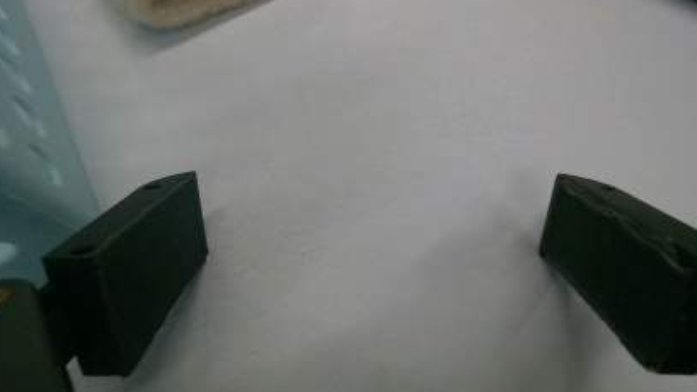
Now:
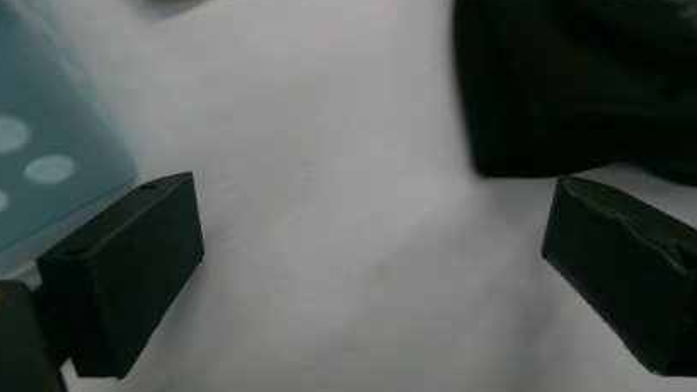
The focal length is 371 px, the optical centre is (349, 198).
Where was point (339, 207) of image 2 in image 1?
[336, 292]
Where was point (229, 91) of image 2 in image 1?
[219, 140]
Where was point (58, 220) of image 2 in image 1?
hidden
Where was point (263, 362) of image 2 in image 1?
out of view
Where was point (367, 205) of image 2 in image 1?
[369, 291]
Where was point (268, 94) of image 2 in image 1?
[263, 145]
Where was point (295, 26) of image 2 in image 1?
[301, 61]
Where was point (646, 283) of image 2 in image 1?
on the gripper
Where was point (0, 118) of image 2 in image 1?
out of view
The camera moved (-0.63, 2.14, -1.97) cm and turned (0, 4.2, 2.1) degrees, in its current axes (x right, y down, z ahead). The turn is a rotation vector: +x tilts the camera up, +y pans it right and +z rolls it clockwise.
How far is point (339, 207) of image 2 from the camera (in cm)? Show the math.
In image 1: (336, 292)
Lens distortion: small
With the camera's turn undone = (336, 292) rotated by (0, -4.2, -2.1) degrees = (312, 293)
Parallax in y = 293 - 207 = 86 px
Pixels from centre = 293 - 198 = 95 px
Depth = (focal length * move down - pixels from centre * move ahead) / parallax = (371 * 2.14 - 95 * (-1.97)) / 86 = (793.94 - (-187.15)) / 86 = 981.09 / 86 = 11.4 cm
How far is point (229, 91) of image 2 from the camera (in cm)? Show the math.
In image 1: (219, 140)
Lens distortion: small
With the camera's turn undone = (219, 140) rotated by (0, -4.2, -2.1) degrees = (185, 144)
Parallax in y = 144 - 91 = 53 px
Pixels from centre = 144 - 198 = -54 px
Depth = (focal length * move down - pixels from centre * move ahead) / parallax = (371 * 2.14 - (-54) * (-1.97)) / 53 = (793.94 - 106.38) / 53 = 687.56 / 53 = 13.0 cm
